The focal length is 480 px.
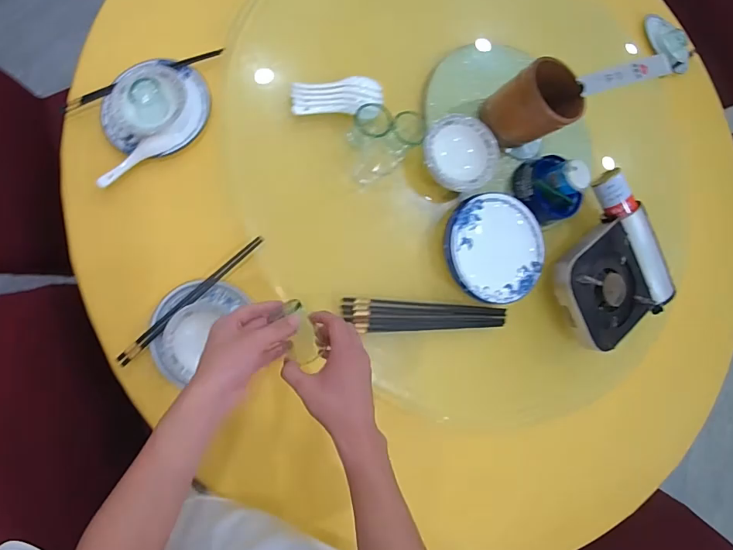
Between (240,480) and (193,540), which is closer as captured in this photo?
(193,540)

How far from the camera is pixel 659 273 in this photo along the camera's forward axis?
717 mm

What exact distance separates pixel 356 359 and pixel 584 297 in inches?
15.60

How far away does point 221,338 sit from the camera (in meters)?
0.490

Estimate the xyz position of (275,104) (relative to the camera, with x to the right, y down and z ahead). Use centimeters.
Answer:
(-12.7, -25.8, 67.8)

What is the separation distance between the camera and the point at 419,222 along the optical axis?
71.6 centimetres

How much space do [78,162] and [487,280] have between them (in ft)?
2.068

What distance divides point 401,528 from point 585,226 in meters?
0.612

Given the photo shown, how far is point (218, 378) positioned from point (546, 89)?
0.563m

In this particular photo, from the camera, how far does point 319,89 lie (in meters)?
0.673

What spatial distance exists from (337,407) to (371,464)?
0.069m

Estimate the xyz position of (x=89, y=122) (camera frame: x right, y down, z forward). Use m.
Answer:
(-0.401, -0.244, 0.607)

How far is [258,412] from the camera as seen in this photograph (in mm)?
668

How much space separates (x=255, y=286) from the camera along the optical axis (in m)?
0.649

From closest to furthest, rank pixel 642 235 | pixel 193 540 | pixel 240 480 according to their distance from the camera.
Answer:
pixel 193 540 → pixel 240 480 → pixel 642 235

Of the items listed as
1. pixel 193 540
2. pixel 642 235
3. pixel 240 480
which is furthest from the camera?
pixel 642 235

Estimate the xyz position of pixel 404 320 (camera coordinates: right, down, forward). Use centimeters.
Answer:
(5.5, 6.5, 69.2)

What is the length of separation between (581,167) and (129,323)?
2.279 feet

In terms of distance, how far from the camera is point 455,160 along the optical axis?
0.677 meters

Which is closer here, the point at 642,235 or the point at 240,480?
the point at 240,480

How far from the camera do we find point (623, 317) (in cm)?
71.0

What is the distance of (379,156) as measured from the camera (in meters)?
0.676
